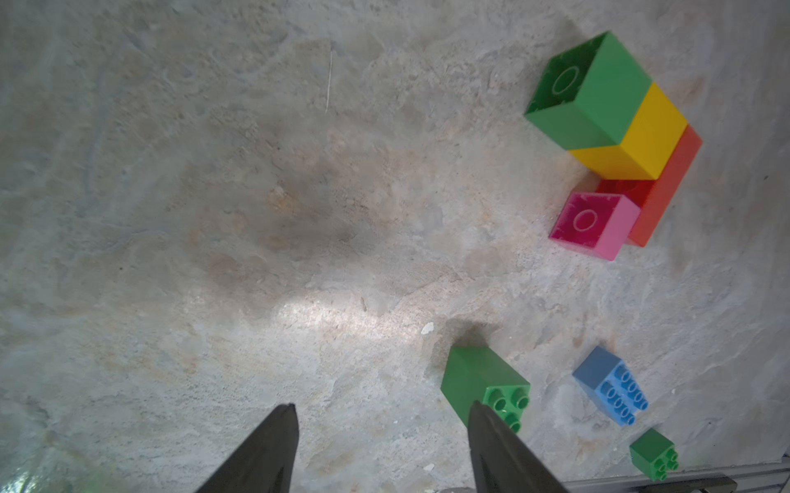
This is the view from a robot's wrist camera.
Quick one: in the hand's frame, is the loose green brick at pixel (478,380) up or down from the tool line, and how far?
down by 39 mm

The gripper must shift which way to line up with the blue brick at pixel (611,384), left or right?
right

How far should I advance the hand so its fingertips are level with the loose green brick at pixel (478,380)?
~47 mm

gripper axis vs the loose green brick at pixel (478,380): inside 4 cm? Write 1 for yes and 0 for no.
0

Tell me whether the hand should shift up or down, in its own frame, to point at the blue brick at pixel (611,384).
down

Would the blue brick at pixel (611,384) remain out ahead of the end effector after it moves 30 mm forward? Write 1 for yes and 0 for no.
1

